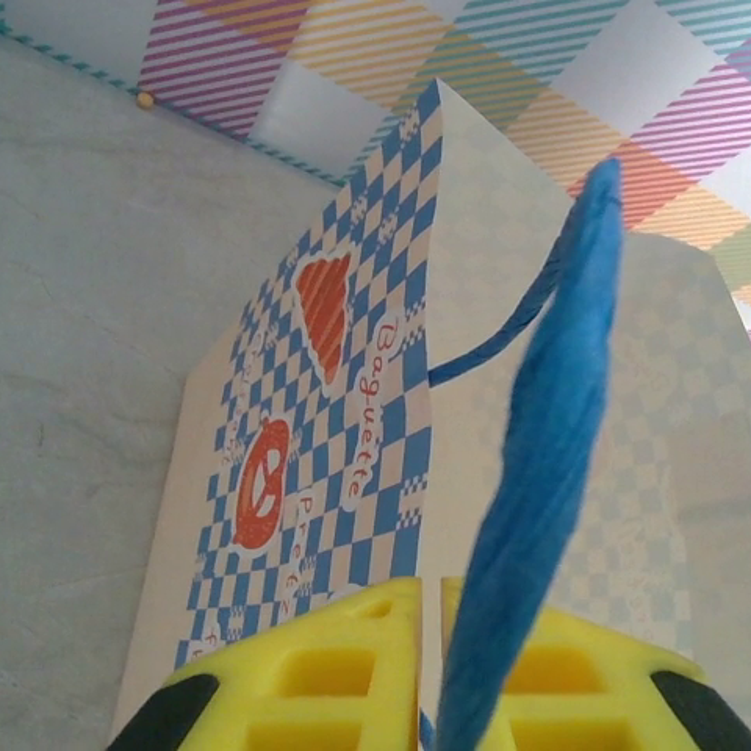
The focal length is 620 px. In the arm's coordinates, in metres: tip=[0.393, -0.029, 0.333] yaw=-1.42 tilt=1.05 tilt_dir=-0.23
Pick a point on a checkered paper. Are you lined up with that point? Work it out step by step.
Checkered paper: pixel (348, 535)
Going straight down, the gripper lands at: (108, 672)
Error right in the image ≈ 0.016 m
Error up in the image ≈ 0.026 m
Image right, in the arm's axes = (cos(yaw), sin(yaw)) = (cos(-1.42), sin(-1.42)) = (0.150, -0.989)
Image up, in the arm's axes = (-sin(yaw), cos(yaw)) = (0.989, 0.150)
Move = error right × image right + error up × image up = 0.016 × (0.150, -0.989) + 0.026 × (0.989, 0.150) = (0.028, -0.012) m
Target = tip + move = (0.393, -0.029) + (0.028, -0.012) = (0.421, -0.041) m
Length of the move = √(0.028² + (-0.012)²) = 0.030 m
Lined up (within 0.02 m)? 0.030 ≥ 0.02, so no
